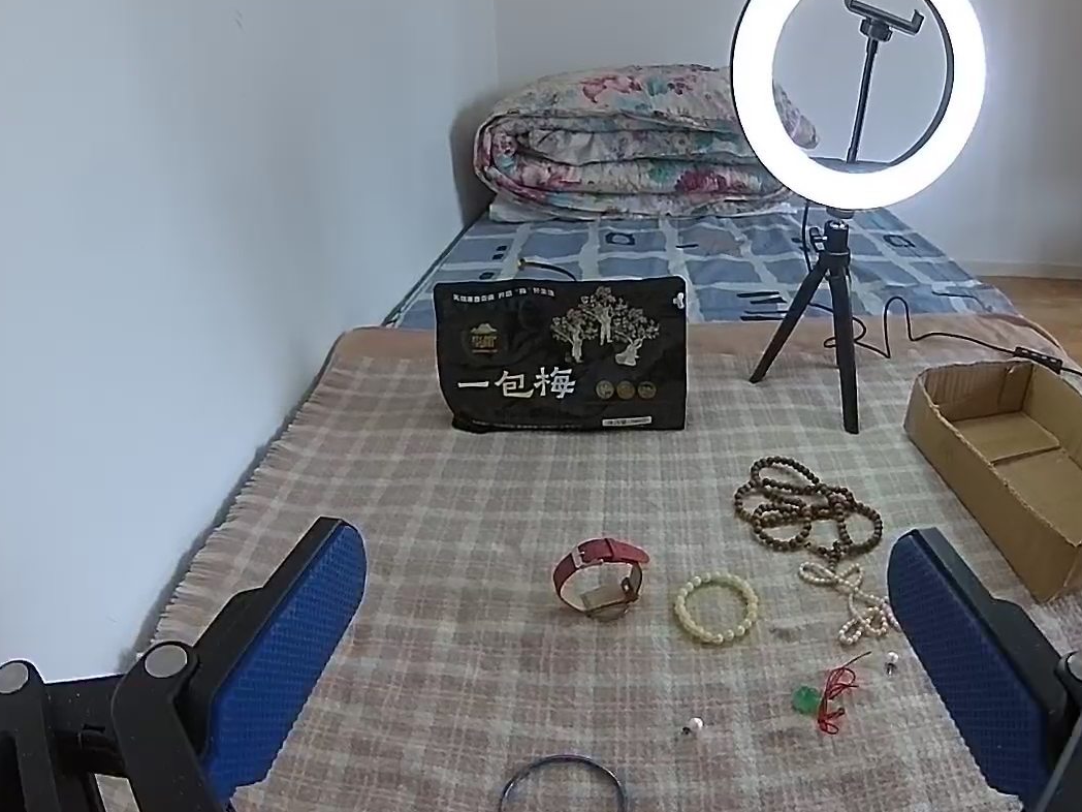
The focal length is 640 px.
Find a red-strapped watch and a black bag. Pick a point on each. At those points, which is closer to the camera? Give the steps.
Red-strapped watch: pixel (597, 551), depth ≈ 39.4 cm
Black bag: pixel (557, 354), depth ≈ 59.4 cm
Depths: 39.4 < 59.4
Closer to the camera: red-strapped watch
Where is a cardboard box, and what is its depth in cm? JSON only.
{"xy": [1073, 499], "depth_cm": 45.1}
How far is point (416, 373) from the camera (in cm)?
72.2
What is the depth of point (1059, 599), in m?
0.368
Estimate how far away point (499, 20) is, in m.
1.628
